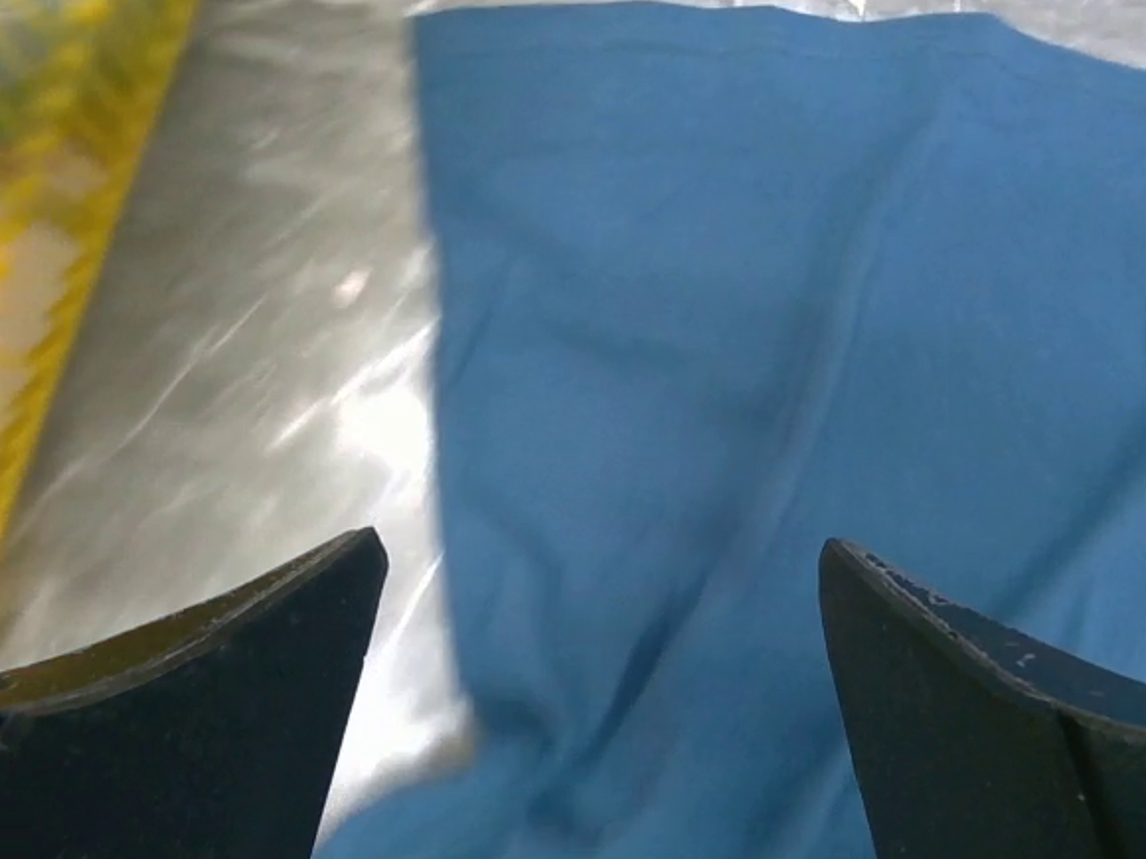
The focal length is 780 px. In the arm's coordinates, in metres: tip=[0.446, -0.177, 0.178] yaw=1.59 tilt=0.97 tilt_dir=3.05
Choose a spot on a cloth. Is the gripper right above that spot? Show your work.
Cloth: pixel (905, 289)
Spot straight below the gripper: (554, 538)
Gap right in the picture ≈ 0.147 m
Gap up in the picture ≈ 0.107 m
Picture right, in the arm's axes = (cos(yaw), sin(yaw)) = (cos(1.59), sin(1.59)) = (-0.019, 1.000)
Picture up, in the arm's axes = (-sin(yaw), cos(yaw)) = (-1.000, -0.019)
Move = gap right × picture right + gap up × picture up = 0.147 × (-0.019, 1.000) + 0.107 × (-1.000, -0.019) = (-0.110, 0.145) m
Target = tip + move = (0.446, -0.177) + (-0.110, 0.145) = (0.336, -0.032) m
Length of the move = √((-0.110)² + 0.145²) = 0.182 m
Lined up (within 0.02 m)? 0.182 ≥ 0.02, so no
